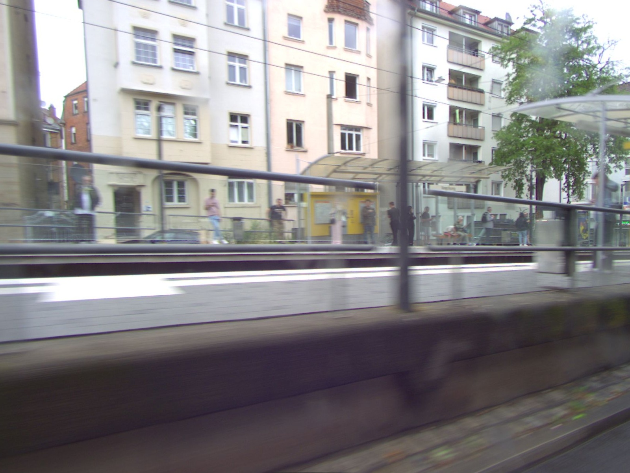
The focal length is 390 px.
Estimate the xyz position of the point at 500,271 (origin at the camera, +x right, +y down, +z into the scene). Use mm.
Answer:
(2406, 433, 5046)

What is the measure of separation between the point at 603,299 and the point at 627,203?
2.03 m

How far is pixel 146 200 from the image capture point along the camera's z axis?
20341mm

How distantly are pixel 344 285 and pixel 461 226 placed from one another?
16.4m

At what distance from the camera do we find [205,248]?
10.6 meters

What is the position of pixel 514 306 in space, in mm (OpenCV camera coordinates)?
(1667, 560, 3251)

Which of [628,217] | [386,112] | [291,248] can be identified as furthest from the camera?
[291,248]

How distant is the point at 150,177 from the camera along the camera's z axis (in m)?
20.7

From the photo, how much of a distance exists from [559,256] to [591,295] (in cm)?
46

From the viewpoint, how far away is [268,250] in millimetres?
11519

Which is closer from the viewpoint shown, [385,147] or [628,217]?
[385,147]

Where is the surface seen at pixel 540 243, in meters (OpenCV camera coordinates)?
(2.27, 0.06, 3.91)

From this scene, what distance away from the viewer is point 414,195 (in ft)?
9.64

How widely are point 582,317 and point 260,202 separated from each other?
20666 mm

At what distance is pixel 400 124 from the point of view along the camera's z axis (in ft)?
8.94

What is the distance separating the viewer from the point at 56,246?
29.0ft

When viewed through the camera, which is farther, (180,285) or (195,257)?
(195,257)

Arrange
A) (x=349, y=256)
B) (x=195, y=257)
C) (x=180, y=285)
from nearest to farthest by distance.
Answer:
(x=180, y=285) → (x=195, y=257) → (x=349, y=256)

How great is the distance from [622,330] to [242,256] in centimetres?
930

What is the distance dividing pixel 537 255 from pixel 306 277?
8.38ft

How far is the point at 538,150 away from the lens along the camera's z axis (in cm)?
2618

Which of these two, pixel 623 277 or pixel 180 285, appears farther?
pixel 623 277

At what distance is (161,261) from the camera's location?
1060 centimetres
